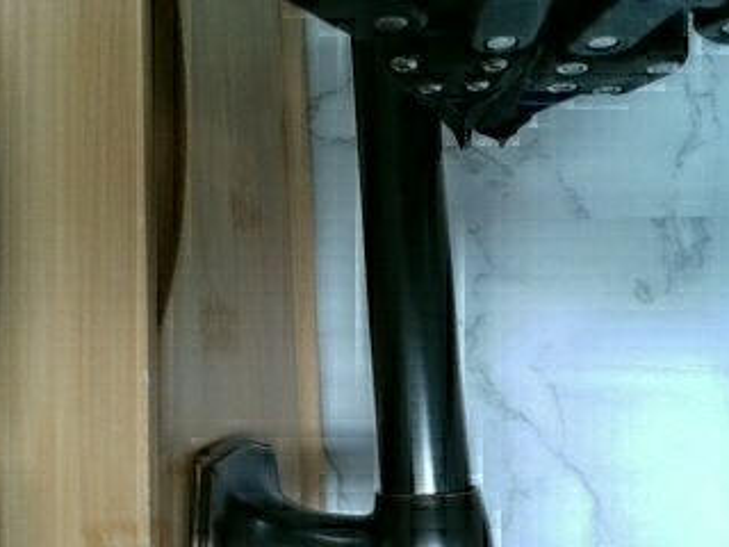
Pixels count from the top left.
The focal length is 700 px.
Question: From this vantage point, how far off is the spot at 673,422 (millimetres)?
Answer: In camera coordinates, the spot at 673,422 has a depth of 213 millimeters.

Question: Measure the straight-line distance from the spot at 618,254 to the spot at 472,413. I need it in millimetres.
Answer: The spot at 618,254 and the spot at 472,413 are 68 millimeters apart.

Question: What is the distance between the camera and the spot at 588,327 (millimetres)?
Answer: The camera is separated from the spot at 588,327 by 222 millimeters.

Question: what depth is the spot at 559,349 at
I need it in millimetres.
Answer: The camera depth at the spot at 559,349 is 224 millimeters.

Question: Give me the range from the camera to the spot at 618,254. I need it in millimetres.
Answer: The spot at 618,254 appears at a camera distance of 223 millimeters.

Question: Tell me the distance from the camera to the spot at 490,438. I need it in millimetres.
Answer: Measured from the camera, the spot at 490,438 is 225 millimeters away.

